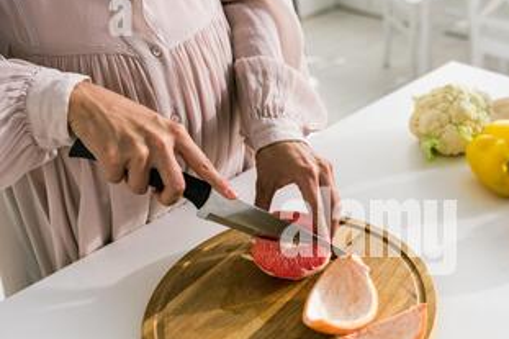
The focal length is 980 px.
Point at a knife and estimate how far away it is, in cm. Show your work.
Location: (226, 208)
Edge pixels: (69, 149), (344, 254)
Size in the image = √((344 - 69)² + (254 - 149)²) = 294 px
Physical size ≈ 31.1 cm
Distance = focal length × physical size / size in the image = 980 × 31.1 / 294 = 103.7 cm
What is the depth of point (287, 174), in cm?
109.6
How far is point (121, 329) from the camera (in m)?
1.04
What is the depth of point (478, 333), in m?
1.04
